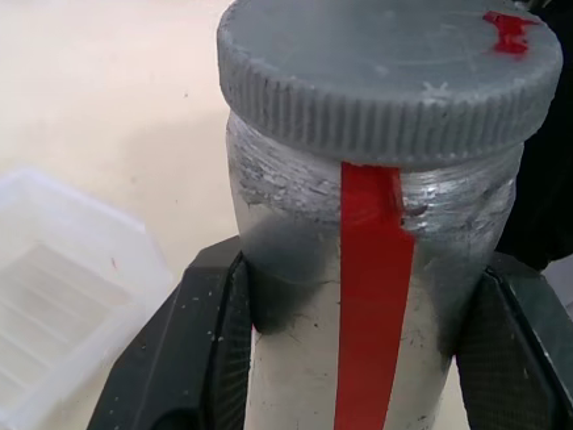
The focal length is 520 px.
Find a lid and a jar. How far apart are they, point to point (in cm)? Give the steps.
Lid: at (354, 69), depth ≈ 6.2 cm
Jar: at (388, 96), depth ≈ 5.7 cm
Offset across the image ≈ 0.6 cm
Depth offset = 6.2 − 5.7 = 0.5 cm
Straight-line distance = √(offset across the image² + depth offset²) = √(0.6² + 0.5²) = 0.8 cm
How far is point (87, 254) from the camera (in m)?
0.29
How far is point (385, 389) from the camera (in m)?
0.08
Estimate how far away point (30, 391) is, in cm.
22.4
